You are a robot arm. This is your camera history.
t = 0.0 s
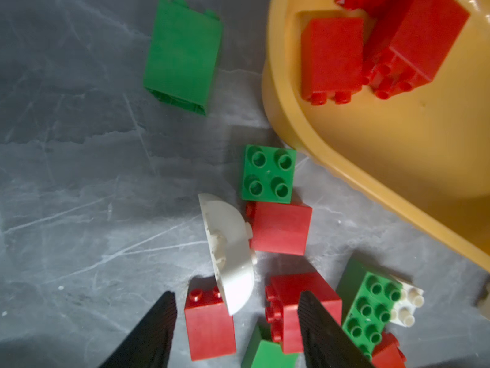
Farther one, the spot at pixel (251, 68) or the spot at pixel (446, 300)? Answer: the spot at pixel (446, 300)
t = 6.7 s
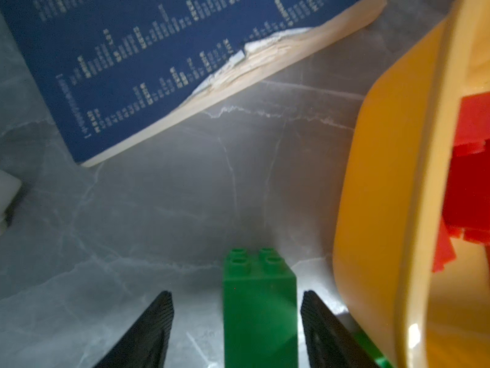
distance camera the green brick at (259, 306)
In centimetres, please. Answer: 8.5 centimetres
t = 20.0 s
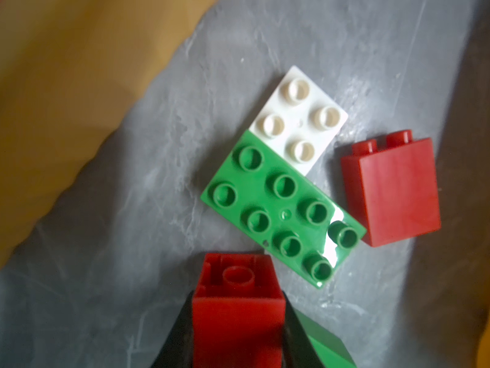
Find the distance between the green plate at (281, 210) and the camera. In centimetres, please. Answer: 8.4 centimetres
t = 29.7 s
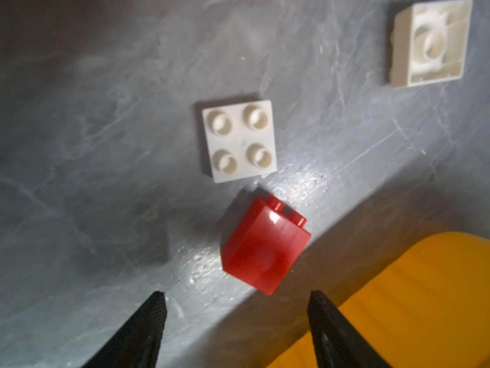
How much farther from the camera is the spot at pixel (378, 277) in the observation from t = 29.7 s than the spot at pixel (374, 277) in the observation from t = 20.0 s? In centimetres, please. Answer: 2.6 centimetres
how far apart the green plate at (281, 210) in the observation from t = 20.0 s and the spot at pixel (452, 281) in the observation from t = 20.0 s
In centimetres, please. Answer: 10.7 centimetres
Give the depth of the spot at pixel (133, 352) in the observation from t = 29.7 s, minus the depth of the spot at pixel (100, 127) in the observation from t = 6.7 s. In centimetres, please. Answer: -3.8 centimetres
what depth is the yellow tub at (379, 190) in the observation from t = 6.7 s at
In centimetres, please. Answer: 8.0 centimetres
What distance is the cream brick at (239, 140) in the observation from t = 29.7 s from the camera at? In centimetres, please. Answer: 9.5 centimetres
